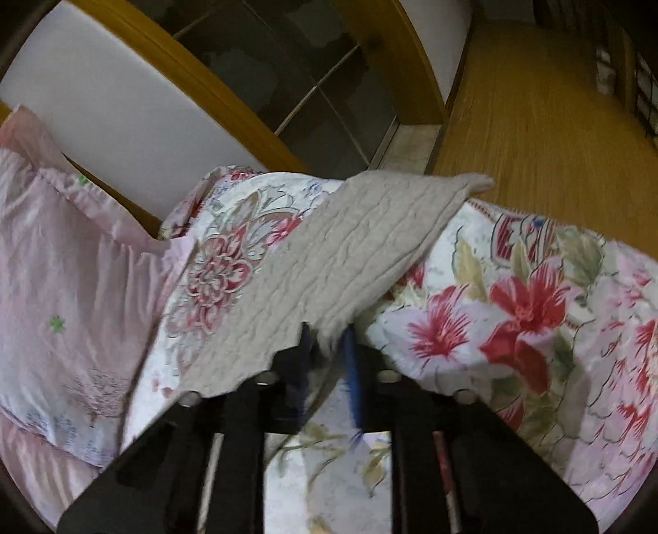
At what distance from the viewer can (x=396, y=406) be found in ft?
0.210

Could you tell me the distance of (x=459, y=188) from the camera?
0.352 feet

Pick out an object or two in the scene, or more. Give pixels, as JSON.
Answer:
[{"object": "wooden floor", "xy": [535, 123]}]

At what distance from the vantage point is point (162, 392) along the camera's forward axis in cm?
18.9

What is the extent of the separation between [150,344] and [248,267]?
17.9 cm

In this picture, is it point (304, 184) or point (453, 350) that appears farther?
point (304, 184)

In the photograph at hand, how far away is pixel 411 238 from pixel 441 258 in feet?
0.055

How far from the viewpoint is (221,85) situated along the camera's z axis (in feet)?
0.963

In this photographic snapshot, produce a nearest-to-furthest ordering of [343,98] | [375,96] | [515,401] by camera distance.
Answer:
[515,401], [343,98], [375,96]

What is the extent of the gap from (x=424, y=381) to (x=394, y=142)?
92.6cm

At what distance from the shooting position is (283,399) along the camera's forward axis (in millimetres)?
74

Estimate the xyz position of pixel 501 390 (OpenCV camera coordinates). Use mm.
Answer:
(61, 43, 67)

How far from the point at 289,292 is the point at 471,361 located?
9.4cm

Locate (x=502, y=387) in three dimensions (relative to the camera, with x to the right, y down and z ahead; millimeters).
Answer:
(62, 43, 67)

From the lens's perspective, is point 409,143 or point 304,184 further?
point 409,143

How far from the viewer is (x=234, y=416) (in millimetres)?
58

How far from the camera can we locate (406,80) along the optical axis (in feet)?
2.121

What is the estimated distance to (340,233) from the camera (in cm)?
13.2
